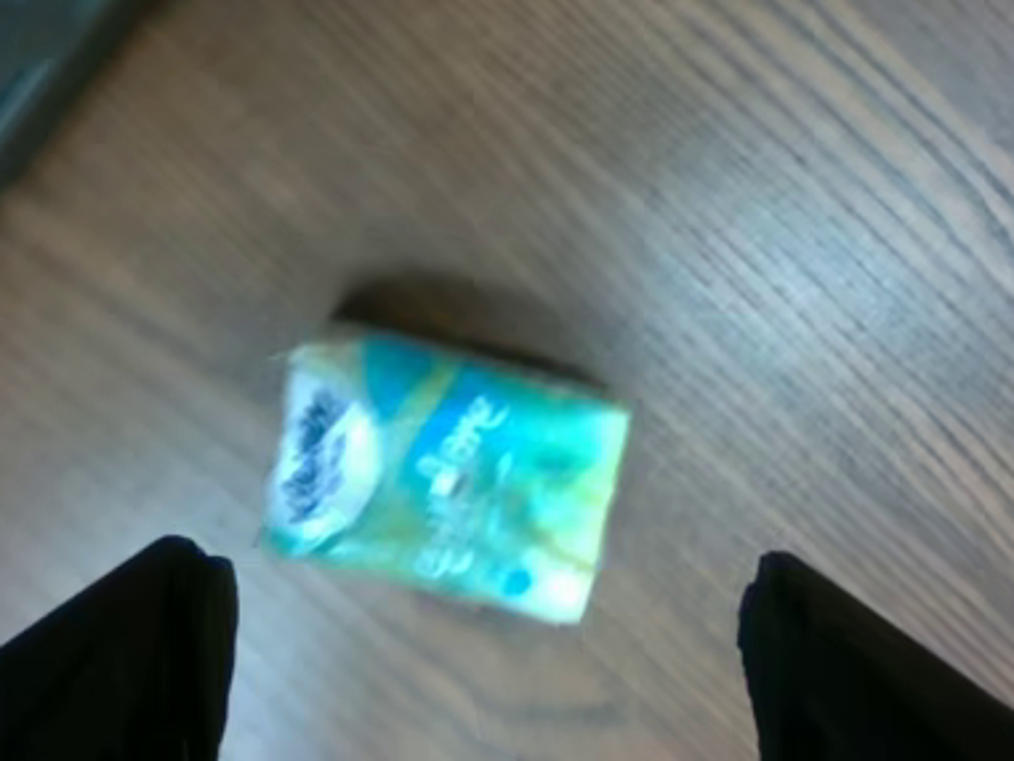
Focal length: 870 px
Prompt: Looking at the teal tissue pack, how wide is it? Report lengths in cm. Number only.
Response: 7.3

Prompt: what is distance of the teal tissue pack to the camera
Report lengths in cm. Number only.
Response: 18.8

